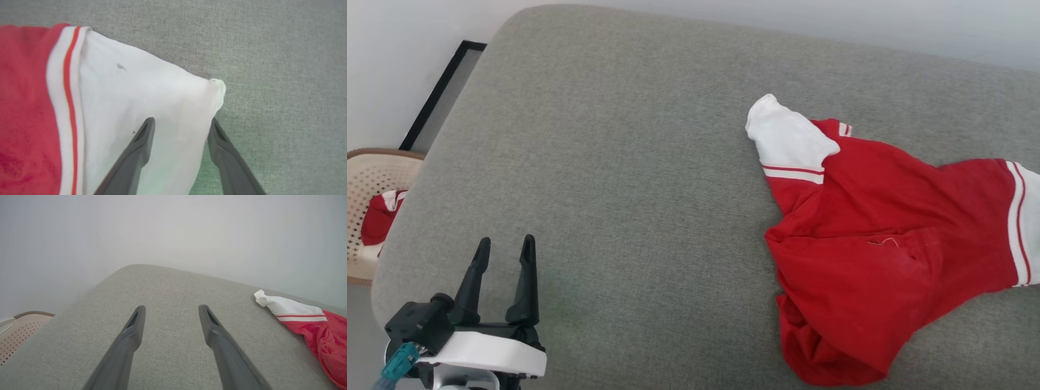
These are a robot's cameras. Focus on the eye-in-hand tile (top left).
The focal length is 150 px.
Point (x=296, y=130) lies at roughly 12.7 centimeters from the camera.
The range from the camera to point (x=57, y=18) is 12.0 centimeters.
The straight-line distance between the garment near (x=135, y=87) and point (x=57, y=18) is 9.2 centimeters.
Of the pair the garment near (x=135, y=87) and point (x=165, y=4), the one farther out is point (x=165, y=4).
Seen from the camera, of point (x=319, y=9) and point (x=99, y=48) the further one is point (x=319, y=9).
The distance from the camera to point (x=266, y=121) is 12.4 centimeters.
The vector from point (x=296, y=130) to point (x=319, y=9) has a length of 15.7 centimeters.
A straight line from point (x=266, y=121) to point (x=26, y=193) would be 18.9 centimeters long.
